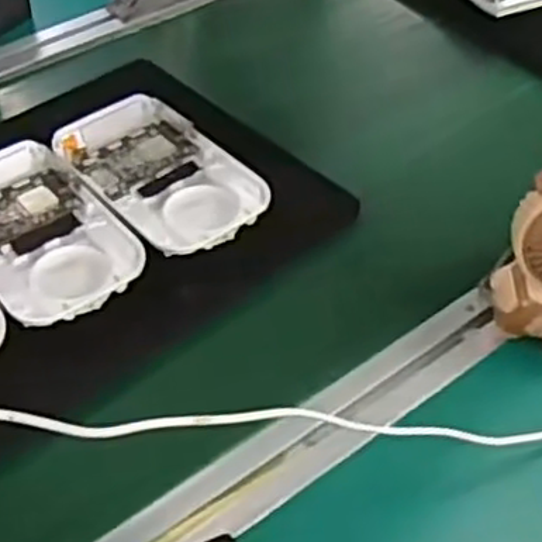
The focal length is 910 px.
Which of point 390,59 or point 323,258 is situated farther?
point 390,59

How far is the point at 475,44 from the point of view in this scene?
2.572 feet

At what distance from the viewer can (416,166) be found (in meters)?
0.688

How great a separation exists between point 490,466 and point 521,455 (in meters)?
0.019

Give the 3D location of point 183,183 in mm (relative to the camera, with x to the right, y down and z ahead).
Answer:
(-62, -63, 649)

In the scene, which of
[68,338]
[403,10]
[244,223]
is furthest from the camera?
[403,10]

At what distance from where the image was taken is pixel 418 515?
496 millimetres

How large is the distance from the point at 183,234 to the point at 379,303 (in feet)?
0.442

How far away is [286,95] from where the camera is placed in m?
0.740

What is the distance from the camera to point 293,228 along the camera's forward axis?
2.039 feet

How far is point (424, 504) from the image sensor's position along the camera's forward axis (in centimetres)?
50.0

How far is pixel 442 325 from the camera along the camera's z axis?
1.924 feet

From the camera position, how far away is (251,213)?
2.012ft

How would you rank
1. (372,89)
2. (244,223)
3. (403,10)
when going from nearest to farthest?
1. (244,223)
2. (372,89)
3. (403,10)

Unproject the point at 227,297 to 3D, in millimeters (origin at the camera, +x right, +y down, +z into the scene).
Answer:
(-28, 17, 593)

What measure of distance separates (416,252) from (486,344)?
0.288 feet

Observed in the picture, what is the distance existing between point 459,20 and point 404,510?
1.565 feet

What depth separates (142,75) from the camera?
2.308 feet

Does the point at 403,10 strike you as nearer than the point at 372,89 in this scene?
No

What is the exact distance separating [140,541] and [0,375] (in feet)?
0.401

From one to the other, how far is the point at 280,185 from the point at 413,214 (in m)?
0.098

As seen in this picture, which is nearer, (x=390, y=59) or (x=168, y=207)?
(x=168, y=207)

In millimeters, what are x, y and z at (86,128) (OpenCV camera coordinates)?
(-137, -106, 664)
